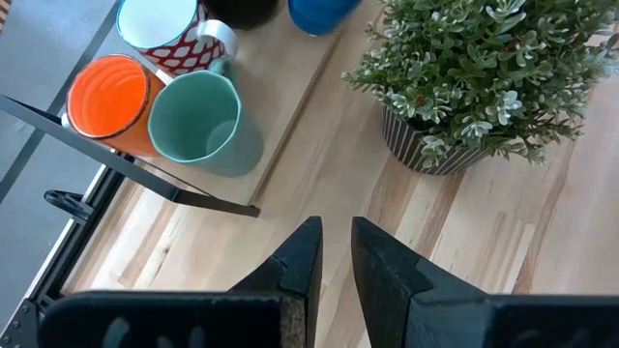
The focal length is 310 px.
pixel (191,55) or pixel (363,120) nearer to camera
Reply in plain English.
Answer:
Checking pixel (191,55) against pixel (363,120), the one with less depth is pixel (191,55).
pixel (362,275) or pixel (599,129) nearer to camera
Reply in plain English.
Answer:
Checking pixel (362,275) against pixel (599,129), the one with less depth is pixel (362,275).
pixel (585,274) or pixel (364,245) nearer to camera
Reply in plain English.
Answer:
Checking pixel (585,274) against pixel (364,245), the one with less depth is pixel (364,245).
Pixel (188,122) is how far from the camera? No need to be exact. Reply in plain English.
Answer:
The depth of pixel (188,122) is 323 millimeters.
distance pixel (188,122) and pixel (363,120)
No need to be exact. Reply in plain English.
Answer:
Straight-line distance, pixel (188,122) to pixel (363,120): 209 millimeters.
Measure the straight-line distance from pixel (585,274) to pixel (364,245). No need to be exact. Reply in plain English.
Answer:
Pixel (585,274) and pixel (364,245) are 370 millimeters apart.
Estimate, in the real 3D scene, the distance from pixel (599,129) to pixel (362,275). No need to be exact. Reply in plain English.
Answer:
A string stretched from pixel (599,129) to pixel (362,275) would measure 417 millimeters.
